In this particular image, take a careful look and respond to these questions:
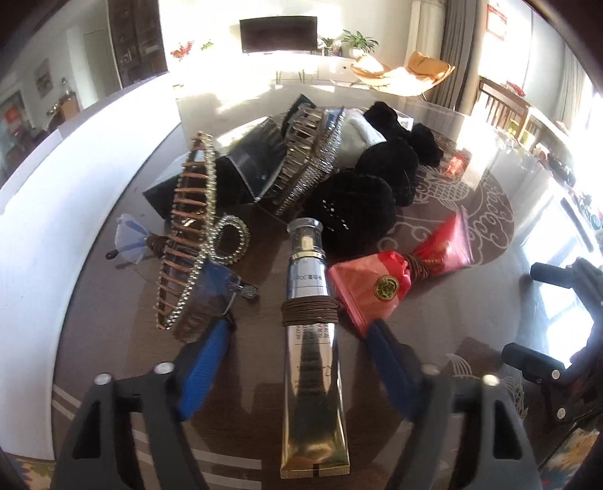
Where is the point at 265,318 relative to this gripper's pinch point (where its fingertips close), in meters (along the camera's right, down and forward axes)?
(-0.018, -0.001, 0.005)

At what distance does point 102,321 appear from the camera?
125 mm

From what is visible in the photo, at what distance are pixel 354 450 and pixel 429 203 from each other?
216mm

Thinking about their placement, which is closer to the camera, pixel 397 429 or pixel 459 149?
pixel 397 429

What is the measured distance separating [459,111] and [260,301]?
284.8 centimetres

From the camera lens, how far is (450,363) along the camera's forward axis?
4.50 inches

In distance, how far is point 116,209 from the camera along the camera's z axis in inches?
7.51

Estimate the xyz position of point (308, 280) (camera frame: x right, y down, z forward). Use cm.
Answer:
(0.6, 1.0, 11.3)

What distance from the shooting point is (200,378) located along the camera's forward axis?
77 millimetres

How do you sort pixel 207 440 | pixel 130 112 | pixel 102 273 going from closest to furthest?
pixel 207 440 → pixel 102 273 → pixel 130 112

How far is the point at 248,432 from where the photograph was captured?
0.097m

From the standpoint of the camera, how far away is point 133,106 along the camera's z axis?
0.572 ft

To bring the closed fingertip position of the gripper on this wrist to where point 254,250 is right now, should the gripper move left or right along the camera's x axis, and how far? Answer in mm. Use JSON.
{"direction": "left", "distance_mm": 29}

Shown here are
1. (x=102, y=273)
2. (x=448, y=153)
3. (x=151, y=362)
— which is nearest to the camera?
(x=151, y=362)

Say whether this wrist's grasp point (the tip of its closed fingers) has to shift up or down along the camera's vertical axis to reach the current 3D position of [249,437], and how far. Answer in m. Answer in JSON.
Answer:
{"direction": "down", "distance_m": 0.059}

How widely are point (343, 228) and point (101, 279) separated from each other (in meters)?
0.197

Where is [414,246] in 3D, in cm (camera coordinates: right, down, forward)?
(9.3, -1.2, 16.6)

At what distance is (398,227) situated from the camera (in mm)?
177

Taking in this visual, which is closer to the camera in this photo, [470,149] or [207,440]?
[207,440]

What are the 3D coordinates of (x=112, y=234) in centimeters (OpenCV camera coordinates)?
(-17.7, -2.6, 17.1)

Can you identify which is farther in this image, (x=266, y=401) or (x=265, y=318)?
(x=265, y=318)

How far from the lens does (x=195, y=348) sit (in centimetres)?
8.7

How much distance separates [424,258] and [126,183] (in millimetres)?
298

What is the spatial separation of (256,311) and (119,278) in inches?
4.68

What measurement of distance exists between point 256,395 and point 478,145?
53.1 cm

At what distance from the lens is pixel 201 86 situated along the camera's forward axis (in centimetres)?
200.6

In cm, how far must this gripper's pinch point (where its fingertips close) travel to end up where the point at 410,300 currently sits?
7.8
